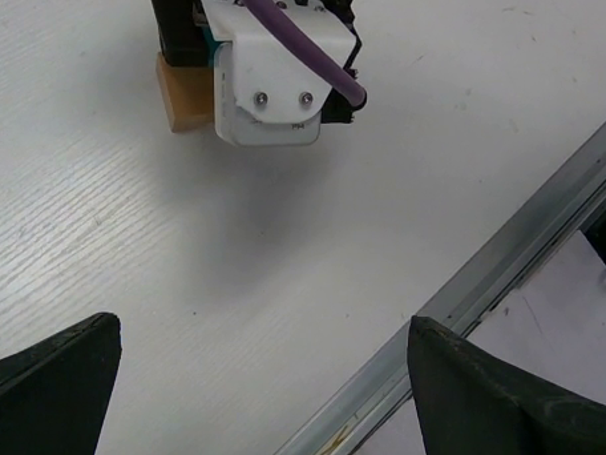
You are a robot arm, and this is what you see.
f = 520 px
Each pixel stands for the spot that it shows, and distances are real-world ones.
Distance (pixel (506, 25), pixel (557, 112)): 9.3 cm
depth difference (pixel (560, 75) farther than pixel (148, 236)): 15.6 cm
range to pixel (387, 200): 42.6 cm
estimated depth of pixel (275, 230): 39.0 cm
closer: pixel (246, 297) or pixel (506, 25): pixel (246, 297)
